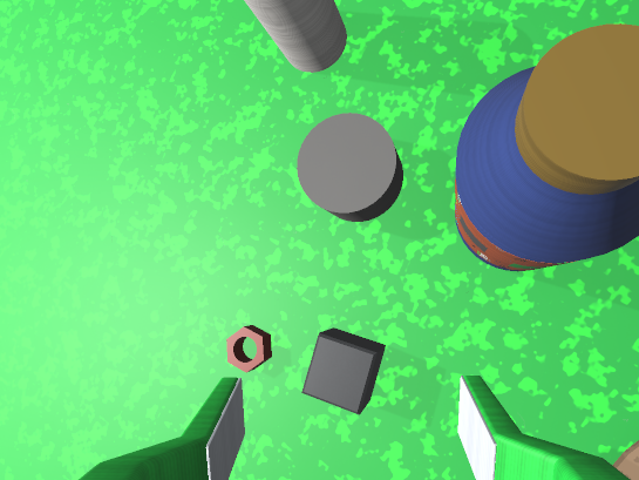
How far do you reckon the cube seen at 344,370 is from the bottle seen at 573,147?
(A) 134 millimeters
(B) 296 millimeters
(A)
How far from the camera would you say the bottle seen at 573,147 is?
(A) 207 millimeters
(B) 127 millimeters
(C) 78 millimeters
(C)
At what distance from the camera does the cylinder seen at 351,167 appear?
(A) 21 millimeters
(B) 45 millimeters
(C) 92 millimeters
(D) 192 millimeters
(D)
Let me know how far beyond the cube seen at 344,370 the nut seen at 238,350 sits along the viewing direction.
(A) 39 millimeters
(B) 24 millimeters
(A)
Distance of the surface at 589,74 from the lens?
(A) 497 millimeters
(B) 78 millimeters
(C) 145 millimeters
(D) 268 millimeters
(B)
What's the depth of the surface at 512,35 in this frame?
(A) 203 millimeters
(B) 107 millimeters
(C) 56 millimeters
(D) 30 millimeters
(A)
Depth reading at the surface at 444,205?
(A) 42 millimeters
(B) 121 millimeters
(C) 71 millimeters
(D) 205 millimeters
(D)
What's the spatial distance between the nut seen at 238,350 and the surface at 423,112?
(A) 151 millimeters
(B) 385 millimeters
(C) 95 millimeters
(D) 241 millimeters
(A)
